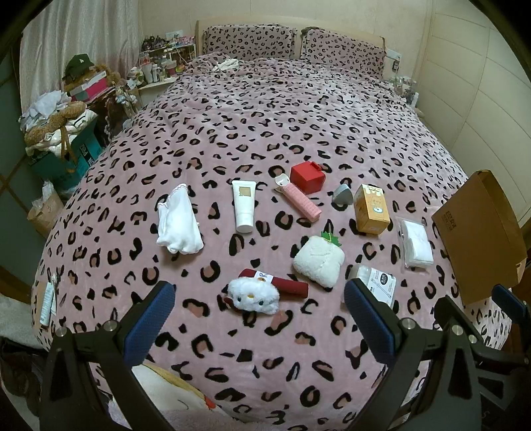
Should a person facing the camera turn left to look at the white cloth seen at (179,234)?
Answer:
no
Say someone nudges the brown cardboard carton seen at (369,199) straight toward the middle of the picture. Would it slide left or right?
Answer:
left
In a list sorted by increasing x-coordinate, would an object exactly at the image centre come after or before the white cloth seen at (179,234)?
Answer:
after
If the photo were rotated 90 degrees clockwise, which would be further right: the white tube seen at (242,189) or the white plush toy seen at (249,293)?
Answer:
the white tube
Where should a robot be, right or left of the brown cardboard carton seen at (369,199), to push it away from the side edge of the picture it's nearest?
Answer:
right
